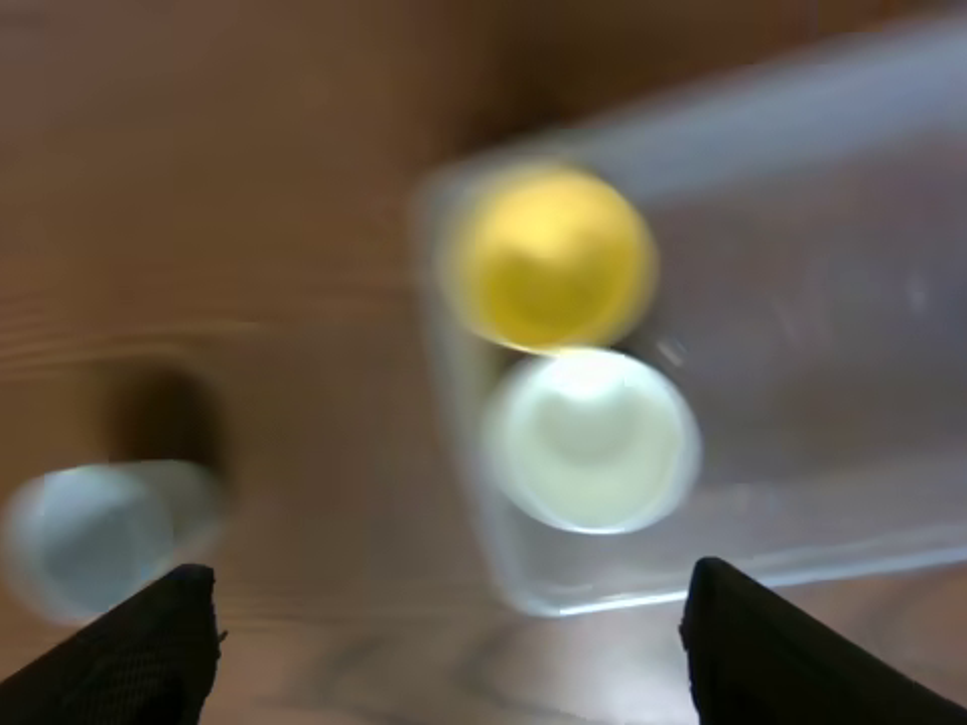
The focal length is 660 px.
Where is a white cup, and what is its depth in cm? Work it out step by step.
Position in the image: (591, 442)
Opposite edges: (591, 349), (591, 532)
Span in the image = 532 - 349 = 183 px
Real span ≈ 7.7 cm
Depth = focal length × real span / span in the image = 660 × 7.7 / 183 = 27.8 cm
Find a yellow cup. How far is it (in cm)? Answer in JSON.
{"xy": [553, 256], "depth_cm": 29.2}
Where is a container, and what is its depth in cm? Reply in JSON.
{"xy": [855, 303], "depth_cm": 33.5}
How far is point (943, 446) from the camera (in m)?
0.328
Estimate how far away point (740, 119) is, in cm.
34.7
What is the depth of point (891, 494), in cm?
33.2
